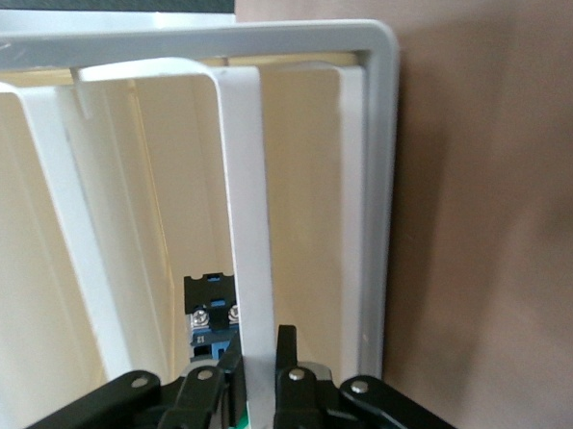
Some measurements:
From the viewpoint of this photo, the surface at <553, 357> is 12.8 cm away.
The camera sees the surface at <226, 77> at a depth of 10.5 cm.
The camera is separated from the surface at <436, 425> by 9.3 cm.
Along the camera's viewing axis, the surface at <432, 385> is 19.8 cm out.
